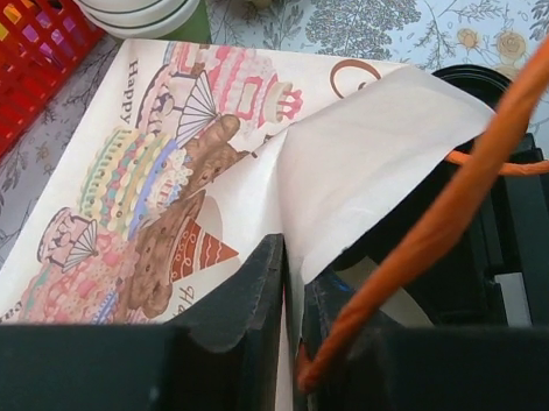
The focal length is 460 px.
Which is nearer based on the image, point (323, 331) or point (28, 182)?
point (323, 331)

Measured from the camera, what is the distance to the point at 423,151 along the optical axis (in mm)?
124

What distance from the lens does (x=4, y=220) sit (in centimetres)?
39.2

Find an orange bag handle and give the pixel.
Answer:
[491, 142]

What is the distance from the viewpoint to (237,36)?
42.0 cm

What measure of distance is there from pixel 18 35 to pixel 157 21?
0.412 feet

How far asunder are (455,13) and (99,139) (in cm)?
34.0

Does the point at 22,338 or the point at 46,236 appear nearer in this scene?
the point at 22,338

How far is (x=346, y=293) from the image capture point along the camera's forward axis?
95mm

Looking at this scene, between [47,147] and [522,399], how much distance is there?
437 mm

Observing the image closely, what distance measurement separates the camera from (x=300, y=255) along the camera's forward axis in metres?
0.121

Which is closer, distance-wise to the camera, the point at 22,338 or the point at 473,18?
the point at 22,338

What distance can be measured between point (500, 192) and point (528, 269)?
0.027 m

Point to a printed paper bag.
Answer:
[153,189]

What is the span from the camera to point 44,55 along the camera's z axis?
0.377m

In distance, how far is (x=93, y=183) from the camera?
0.250 metres

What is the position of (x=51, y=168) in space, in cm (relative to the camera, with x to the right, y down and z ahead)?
(-19.2, -3.2, 40.0)

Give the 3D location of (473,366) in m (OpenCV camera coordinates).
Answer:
(0.014, 0.011, 0.032)

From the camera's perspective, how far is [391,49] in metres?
0.407
